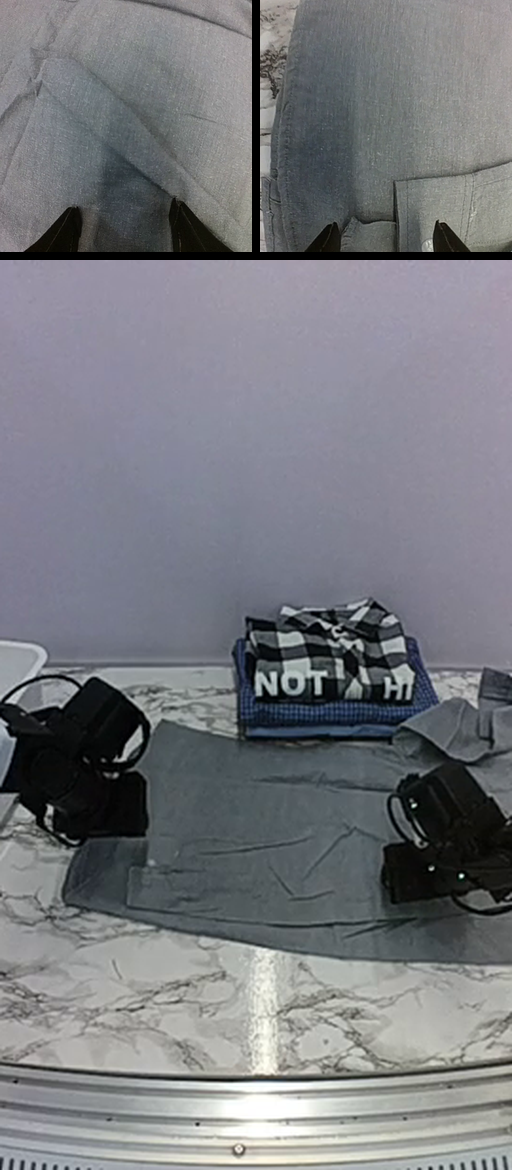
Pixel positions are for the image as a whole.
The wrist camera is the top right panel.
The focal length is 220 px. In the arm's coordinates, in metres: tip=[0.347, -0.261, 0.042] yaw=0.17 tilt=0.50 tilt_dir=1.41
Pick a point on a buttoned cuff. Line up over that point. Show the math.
Buttoned cuff: pixel (458, 220)
Where the gripper would land: (378, 212)
Offset right in the picture ≈ 0.053 m
Offset up in the picture ≈ -0.011 m
Picture right, in the arm's axes = (cos(yaw), sin(yaw)) = (cos(0.17), sin(0.17)) = (0.986, 0.169)
Picture up, in the arm's axes = (-sin(yaw), cos(yaw)) = (-0.169, 0.986)
Move = offset right × picture right + offset up × picture up = 0.053 × (0.986, 0.169) + (-0.011) × (-0.169, 0.986) = (0.054, -0.002) m
Goal = tip + move = (0.347, -0.261) + (0.054, -0.002) = (0.401, -0.263) m
Length of the move = √(0.054² + (-0.002)²) = 0.054 m
Lined up before moving (within 0.02 m)? 0.054 ≥ 0.02, so no
